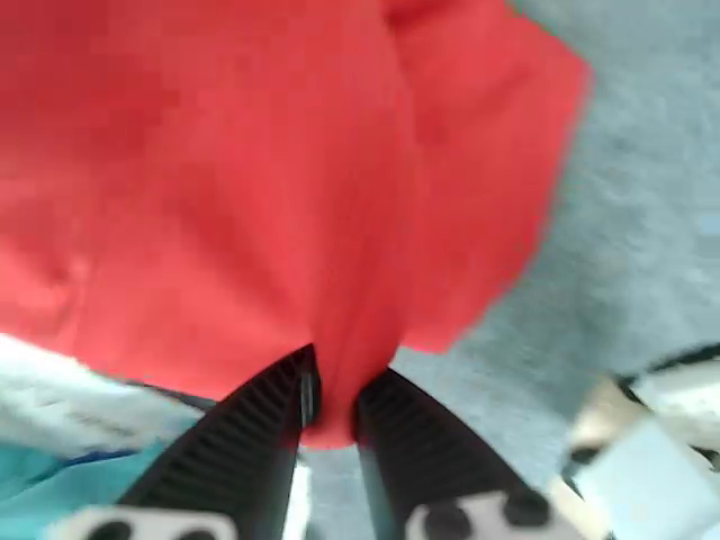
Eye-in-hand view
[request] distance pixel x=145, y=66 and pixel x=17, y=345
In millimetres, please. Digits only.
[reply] 123
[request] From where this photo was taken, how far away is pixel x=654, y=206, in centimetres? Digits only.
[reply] 19.4
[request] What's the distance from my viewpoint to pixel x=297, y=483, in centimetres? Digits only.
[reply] 22.9
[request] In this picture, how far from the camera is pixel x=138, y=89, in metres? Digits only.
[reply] 0.157
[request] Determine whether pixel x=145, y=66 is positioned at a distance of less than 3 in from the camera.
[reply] no
